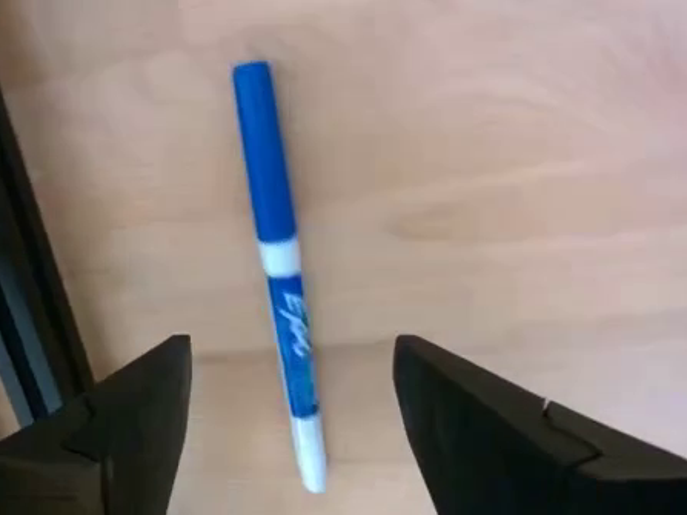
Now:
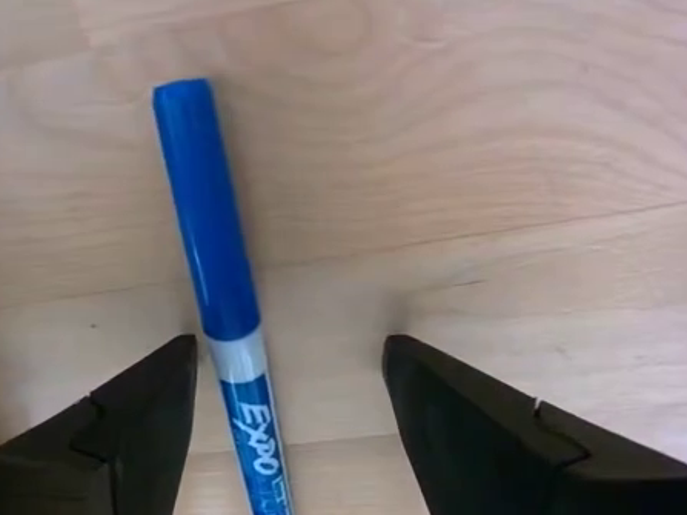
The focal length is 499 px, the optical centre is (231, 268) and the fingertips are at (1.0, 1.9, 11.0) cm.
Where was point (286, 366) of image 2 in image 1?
[319, 282]
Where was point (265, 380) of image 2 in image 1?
[300, 281]
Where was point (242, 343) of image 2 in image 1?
[285, 251]
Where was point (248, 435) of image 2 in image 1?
[288, 321]
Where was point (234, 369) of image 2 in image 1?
[279, 271]
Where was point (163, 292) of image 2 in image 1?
[231, 219]
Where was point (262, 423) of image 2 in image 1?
[299, 312]
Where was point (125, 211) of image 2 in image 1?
[207, 158]
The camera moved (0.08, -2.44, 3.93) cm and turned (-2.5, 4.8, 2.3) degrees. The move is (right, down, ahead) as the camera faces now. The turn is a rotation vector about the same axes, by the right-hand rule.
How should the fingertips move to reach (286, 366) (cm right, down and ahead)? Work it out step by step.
In image 1: (319, 282)
Lens distortion: small
With the camera's turn undone = (319, 282) rotated by (2.5, -4.8, -2.3) degrees = (276, 258)
Disparity in y = 258 − 366 = -108 px
Pixels from centre = 258 − 268 = -10 px
Depth = (focal length × move down − pixels from centre × move ahead) / disparity = (499 × (-2.44) − (-10) × 3.93) / (-108) = (-1217.56 − (-39.3)) / (-108) = -1178.26 / (-108) = 10.9 cm
Right of the camera = (x − centre x) × depth / focal length = (286 − 231) × 10.9 / 499 = 1.2 cm
Down from the camera = (y − centre y) × depth / focal length = (366 − 268) × 10.9 / 499 = 2.1 cm
From the fingertips = (right, down, depth) − fingertips = (1.2, 2.1, 10.9) − (1.0, 1.9, 11.0) = (0.2, 0.2, -0.1) cm
Is that point where the fingertips would close? yes
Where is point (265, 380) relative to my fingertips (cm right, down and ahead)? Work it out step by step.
In image 1: (300, 281)
Lens distortion: small
With the camera's turn undone = (300, 281) rotated by (2.5, -4.8, -2.3) degrees = (258, 257)
Disparity in y = 257 − 380 = -123 px
Pixels from centre = 257 − 268 = -11 px
Depth = (focal length × move down − pixels from centre × move ahead) / disparity = (499 × (-2.44) − (-11) × 3.93) / (-123) = (-1217.56 − (-43.23)) / (-123) = -1174.33 / (-123) = 9.5 cm
Right of the camera = (x − centre x) × depth / focal length = (265 − 231) × 9.5 / 499 = 0.6 cm
Down from the camera = (y − centre y) × depth / focal length = (380 − 268) × 9.5 / 499 = 2.1 cm
From the fingertips = (right, down, depth) − fingertips = (0.6, 2.1, 9.5) − (1.0, 1.9, 11.0) = (-0.4, 0.2, -1.5) cm
Is that point where the fingertips would close? yes
